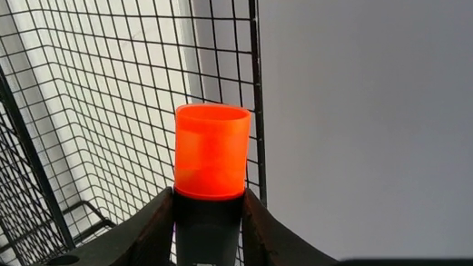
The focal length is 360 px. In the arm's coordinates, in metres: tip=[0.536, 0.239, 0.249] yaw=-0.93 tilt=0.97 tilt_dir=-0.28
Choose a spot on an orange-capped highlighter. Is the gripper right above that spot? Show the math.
Orange-capped highlighter: at (212, 133)
Spot straight below the gripper: (2, 107)
Gap right in the image ≈ -0.016 m (measured parallel to the ground, though from here the point appears right of the landing spot)
Gap up in the image ≈ 0.034 m (measured parallel to the ground, though from here the point appears below the landing spot)
Image right, in the arm's axes = (cos(yaw), sin(yaw)) = (cos(-0.93), sin(-0.93)) = (0.598, -0.802)
Image up, in the arm's axes = (-sin(yaw), cos(yaw)) = (0.802, 0.598)
Move = gap right × image right + gap up × image up = -0.016 × (0.598, -0.802) + 0.034 × (0.802, 0.598) = (0.018, 0.033) m
New position = tip + move = (0.536, 0.239) + (0.018, 0.033) = (0.554, 0.272) m
Distance to move = √(0.018² + 0.033²) = 0.038 m
Lined up (within 0.02 m)? 0.038 ≥ 0.02, so no
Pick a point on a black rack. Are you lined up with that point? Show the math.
Black rack: at (73, 39)
Spot straight below the gripper: (2, 107)
Gap right in the image ≈ 0.065 m
Gap up in the image ≈ 0.051 m
Image right, in the arm's axes = (cos(yaw), sin(yaw)) = (cos(-0.93), sin(-0.93)) = (0.598, -0.802)
Image up, in the arm's axes = (-sin(yaw), cos(yaw)) = (0.802, 0.598)
Move = gap right × image right + gap up × image up = 0.065 × (0.598, -0.802) + 0.051 × (0.802, 0.598) = (0.080, -0.022) m
New position = tip + move = (0.536, 0.239) + (0.080, -0.022) = (0.616, 0.217) m
Distance to move = √(0.080² + (-0.022)²) = 0.083 m
Lined up (within 0.02 m)? 0.083 ≥ 0.02, so no
